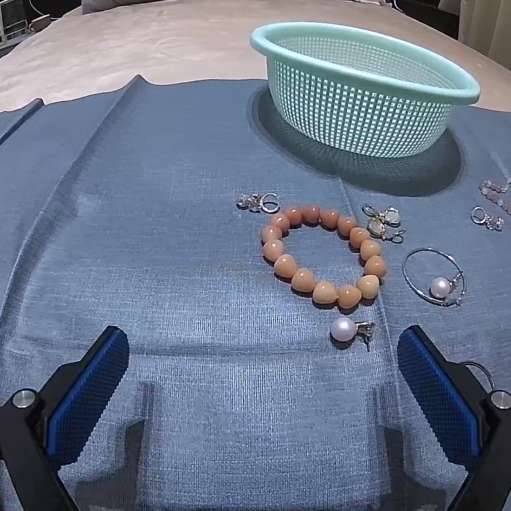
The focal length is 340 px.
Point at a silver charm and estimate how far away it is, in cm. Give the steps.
Position in the image: (269, 204)
Endpoints: (236, 203), (279, 203)
Size in pixels = 279 − 236 = 43 px
Physical size ≈ 2.8 cm
Depth = focal length × physical size ÷ size in pixels = 340 × 2.8 ÷ 43 = 22.1 cm
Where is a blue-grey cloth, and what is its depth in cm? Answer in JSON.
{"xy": [276, 443], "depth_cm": 12.2}
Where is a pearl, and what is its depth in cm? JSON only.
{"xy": [342, 328], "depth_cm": 14.9}
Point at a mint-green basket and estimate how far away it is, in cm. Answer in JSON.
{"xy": [363, 91], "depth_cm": 19.8}
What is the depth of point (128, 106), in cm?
29.4
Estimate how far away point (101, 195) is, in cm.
20.9
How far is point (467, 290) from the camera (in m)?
0.174
